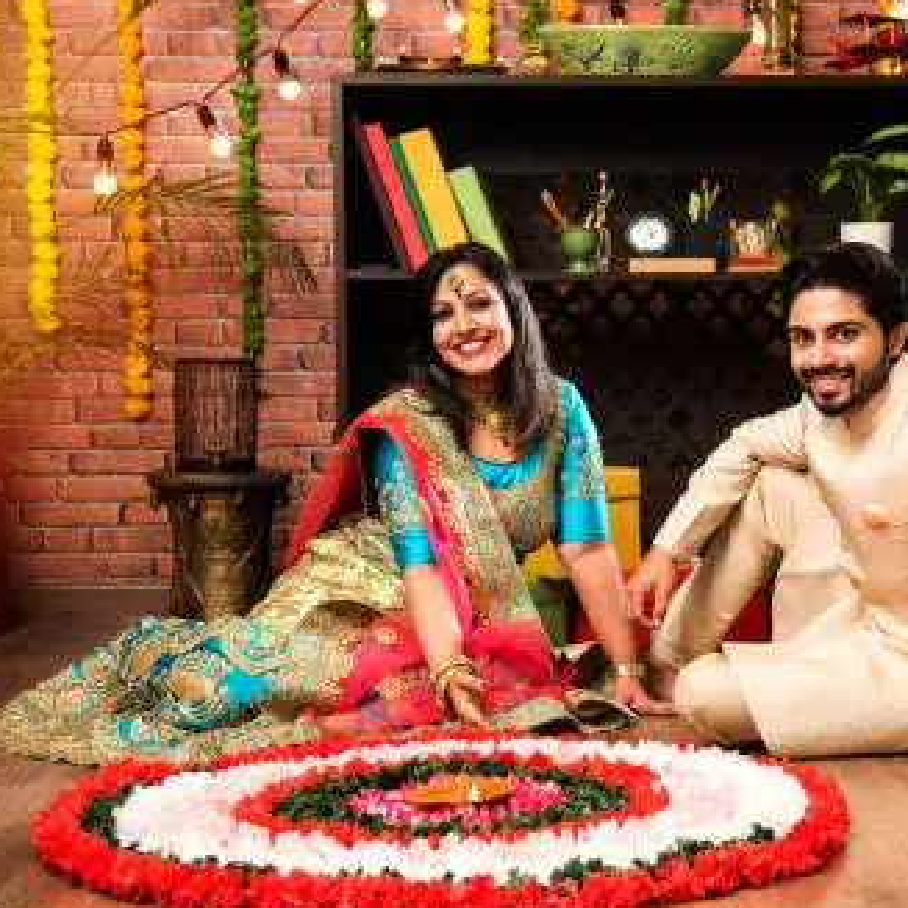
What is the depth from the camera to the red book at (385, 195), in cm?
428.9
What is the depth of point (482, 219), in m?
4.34
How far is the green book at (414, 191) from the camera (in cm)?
429.7
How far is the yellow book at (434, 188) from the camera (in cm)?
430.1
